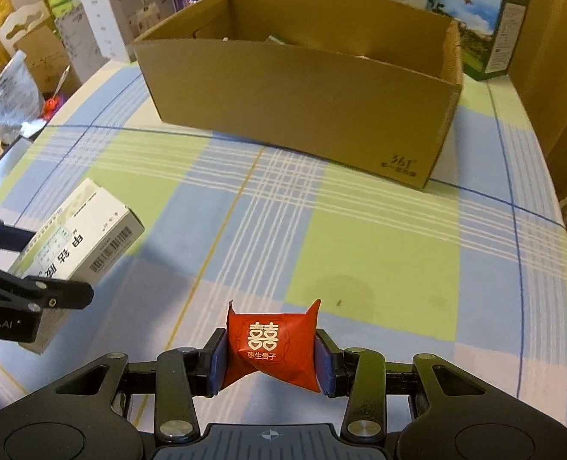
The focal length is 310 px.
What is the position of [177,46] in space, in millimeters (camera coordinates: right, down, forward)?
(-103, -188, 273)

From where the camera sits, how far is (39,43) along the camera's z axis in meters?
0.78

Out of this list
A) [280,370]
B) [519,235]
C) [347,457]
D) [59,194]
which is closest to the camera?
[347,457]

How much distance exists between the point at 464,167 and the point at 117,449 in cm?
39.5

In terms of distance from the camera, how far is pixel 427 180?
29.7 cm

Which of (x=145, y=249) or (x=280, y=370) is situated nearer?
(x=280, y=370)

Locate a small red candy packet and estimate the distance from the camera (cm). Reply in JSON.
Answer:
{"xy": [272, 348], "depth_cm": 12.5}

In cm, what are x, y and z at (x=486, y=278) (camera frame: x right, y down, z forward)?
(19.1, 4.1, 25.5)

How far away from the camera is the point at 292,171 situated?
33.3cm

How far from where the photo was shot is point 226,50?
10.26 inches

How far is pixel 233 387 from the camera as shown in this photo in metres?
0.21

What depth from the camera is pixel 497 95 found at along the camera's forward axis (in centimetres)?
42.4

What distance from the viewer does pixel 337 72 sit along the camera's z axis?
9.50 inches

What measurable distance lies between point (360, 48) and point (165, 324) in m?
0.43

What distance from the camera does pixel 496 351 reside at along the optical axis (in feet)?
0.71

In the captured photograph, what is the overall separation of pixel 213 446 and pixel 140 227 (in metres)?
0.18

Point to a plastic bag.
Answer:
(9, 100)

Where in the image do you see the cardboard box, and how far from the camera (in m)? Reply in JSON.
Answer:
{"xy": [305, 96], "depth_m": 0.277}

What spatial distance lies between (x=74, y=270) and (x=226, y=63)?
226mm

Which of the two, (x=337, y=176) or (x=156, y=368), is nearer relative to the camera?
(x=156, y=368)
